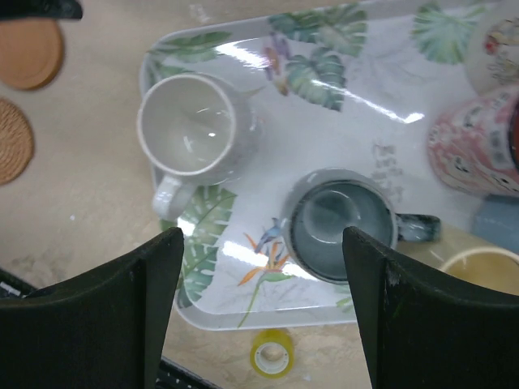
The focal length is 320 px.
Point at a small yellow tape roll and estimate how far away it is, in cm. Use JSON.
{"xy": [271, 369], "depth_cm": 33.8}
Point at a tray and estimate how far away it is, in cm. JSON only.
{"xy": [386, 57], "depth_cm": 30.7}
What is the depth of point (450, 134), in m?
0.263
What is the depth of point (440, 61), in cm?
30.3
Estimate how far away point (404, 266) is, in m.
0.095
